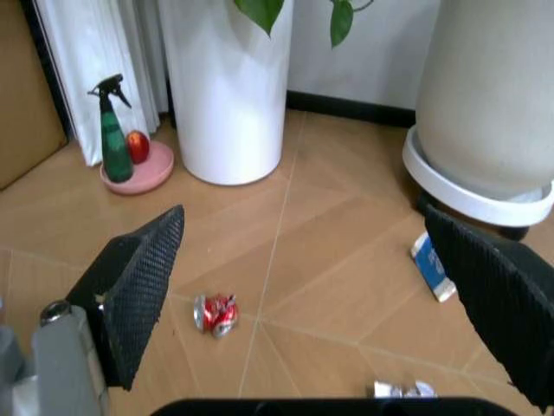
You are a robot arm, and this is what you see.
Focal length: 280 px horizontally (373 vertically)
1. What distance separates the red wrapper near 215,315 from the camera in millimeters? Leave out the unit.
522
2. does the blue-white wrapper near 429,264 sit further than 460 millimetres away from the lens
yes
3. How far would I have to move to get from the red wrapper near 215,315 to the blue-white wrapper near 429,264 in a straight line in millimeters? Leave out the unit.
490
4. Determine whether the spot at 442,334 or the spot at 426,29 is closer to the camera.
spot at 442,334
5. depth from camera for the spot at 30,75
In millimeters, please. Leave out the unit.
814
6. Tell me the distance from the viewpoint to the spot at 343,124. In millimeters, please. Leave out the unit.
1163
